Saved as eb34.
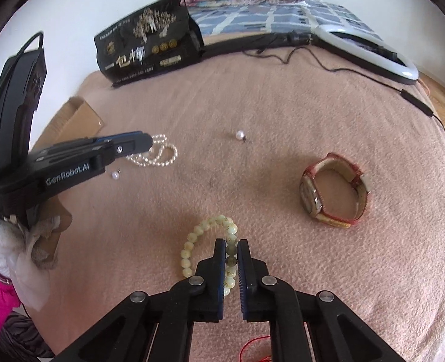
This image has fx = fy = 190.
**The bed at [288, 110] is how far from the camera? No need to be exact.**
19 cm

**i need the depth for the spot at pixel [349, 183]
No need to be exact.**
14 cm

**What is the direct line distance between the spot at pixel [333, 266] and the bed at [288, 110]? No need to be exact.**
17 cm

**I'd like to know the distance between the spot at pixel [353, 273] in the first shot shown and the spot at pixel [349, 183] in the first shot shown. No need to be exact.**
8 cm

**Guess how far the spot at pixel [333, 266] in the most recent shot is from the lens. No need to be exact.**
11 cm

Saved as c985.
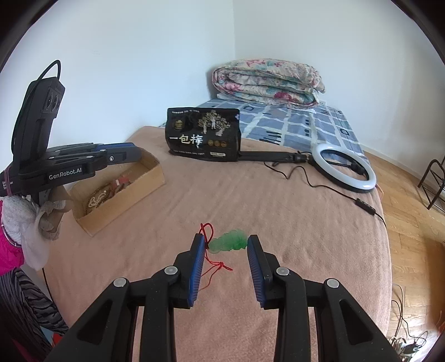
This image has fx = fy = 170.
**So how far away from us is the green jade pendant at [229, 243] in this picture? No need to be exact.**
12 cm

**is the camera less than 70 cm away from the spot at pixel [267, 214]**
yes

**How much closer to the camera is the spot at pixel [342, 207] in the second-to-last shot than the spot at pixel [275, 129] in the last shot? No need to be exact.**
58 cm

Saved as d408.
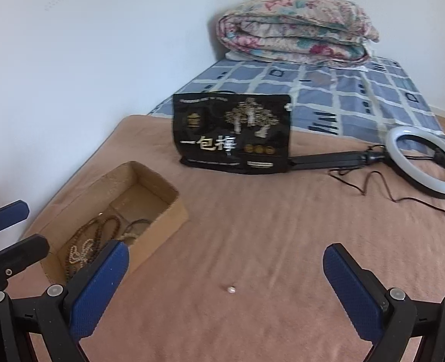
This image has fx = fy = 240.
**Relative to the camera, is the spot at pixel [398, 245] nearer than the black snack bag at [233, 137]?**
yes

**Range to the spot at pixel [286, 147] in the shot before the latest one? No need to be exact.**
56 cm

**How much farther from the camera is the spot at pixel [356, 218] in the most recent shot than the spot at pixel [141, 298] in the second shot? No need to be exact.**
29 cm

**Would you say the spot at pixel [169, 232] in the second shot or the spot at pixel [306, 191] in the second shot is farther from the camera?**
the spot at pixel [306, 191] in the second shot

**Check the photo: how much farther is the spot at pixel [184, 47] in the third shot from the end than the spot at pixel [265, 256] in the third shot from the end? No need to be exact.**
15 cm

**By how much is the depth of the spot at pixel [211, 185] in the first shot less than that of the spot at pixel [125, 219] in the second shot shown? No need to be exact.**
18 cm

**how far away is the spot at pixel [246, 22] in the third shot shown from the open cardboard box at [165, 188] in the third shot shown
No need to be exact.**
91 cm

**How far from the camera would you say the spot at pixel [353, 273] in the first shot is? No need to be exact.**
11 cm

